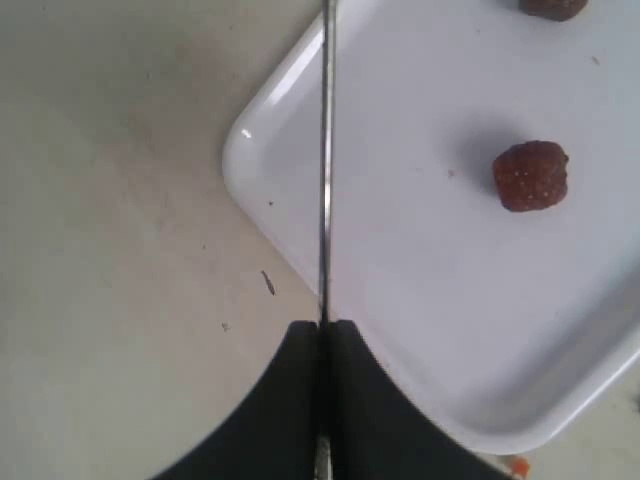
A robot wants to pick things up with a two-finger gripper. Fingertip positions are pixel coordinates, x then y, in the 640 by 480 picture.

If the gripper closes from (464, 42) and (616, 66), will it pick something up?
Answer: No

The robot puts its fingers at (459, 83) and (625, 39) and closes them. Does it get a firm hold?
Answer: No

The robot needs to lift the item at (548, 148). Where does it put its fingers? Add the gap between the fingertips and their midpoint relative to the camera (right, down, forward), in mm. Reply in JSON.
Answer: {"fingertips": [[468, 190], [604, 170]], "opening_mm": 47, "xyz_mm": [80, -15, 186]}

